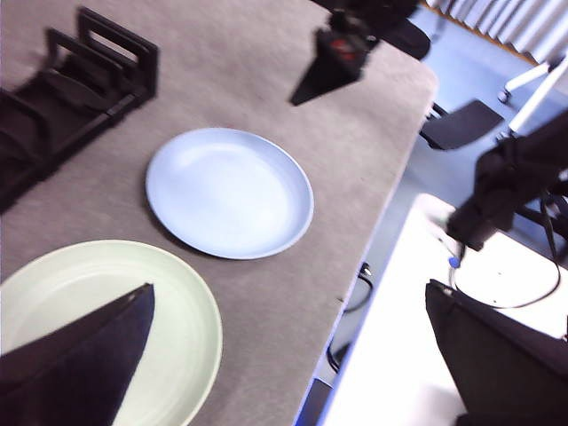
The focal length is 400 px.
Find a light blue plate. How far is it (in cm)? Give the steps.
Position in the image: (227, 191)
Edge pixels: (149, 166), (310, 220)
Size in pixels = sqrt((310 - 149)^2 + (220 - 166)^2) = 170 px
True size: about 20.4 cm
Depth = focal length * true size / size in pixels = 400 * 20.4 / 170 = 48.0 cm
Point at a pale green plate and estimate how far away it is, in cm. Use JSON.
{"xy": [69, 281], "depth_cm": 38.3}
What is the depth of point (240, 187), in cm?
51.8
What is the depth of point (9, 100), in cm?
40.8
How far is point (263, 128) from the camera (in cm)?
59.9
